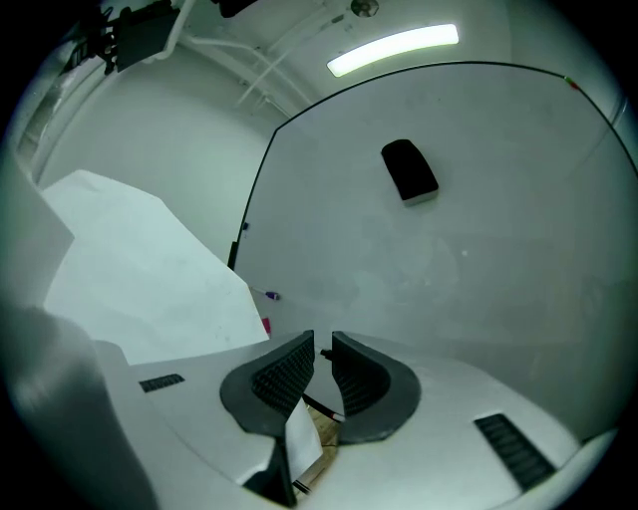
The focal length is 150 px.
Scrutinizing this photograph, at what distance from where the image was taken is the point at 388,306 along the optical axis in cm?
18.2

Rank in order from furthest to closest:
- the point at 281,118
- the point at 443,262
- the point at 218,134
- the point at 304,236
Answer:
the point at 281,118, the point at 218,134, the point at 304,236, the point at 443,262

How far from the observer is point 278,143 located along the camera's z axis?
50.6 cm

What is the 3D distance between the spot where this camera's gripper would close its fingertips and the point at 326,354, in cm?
15.1

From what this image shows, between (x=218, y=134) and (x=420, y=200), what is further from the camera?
(x=218, y=134)

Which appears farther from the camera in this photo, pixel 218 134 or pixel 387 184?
pixel 218 134

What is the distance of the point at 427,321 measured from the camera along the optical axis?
149 mm

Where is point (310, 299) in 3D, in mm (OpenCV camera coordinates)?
(-20, 81, 260)

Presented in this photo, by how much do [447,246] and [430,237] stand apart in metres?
0.024

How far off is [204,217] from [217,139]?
93.6 centimetres

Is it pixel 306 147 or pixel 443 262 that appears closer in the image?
pixel 443 262

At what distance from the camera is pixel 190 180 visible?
1.169m

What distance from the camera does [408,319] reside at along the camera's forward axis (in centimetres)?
16.3

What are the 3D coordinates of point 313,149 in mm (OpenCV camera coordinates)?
(-21, -276, 349)

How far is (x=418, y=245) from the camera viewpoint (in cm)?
17.3

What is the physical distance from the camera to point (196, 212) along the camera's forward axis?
50.23 inches

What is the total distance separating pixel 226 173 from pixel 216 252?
91.8cm

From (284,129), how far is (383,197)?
589mm

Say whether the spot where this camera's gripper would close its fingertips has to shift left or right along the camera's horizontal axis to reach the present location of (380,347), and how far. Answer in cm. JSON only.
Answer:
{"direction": "right", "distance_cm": 8.6}

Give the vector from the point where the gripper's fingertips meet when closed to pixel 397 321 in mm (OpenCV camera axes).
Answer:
(104, 33, 64)

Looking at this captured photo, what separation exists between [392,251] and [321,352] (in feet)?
0.626

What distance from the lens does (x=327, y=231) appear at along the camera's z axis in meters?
0.267

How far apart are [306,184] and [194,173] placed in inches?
66.80

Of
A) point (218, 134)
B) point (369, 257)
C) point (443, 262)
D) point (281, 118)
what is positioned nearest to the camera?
point (443, 262)

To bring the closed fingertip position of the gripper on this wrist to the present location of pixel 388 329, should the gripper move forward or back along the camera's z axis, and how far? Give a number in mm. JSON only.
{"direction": "forward", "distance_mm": 68}

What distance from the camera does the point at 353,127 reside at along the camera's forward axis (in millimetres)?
282

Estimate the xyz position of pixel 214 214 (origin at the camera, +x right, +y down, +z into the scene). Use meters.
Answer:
(-1.178, -0.436, 1.423)
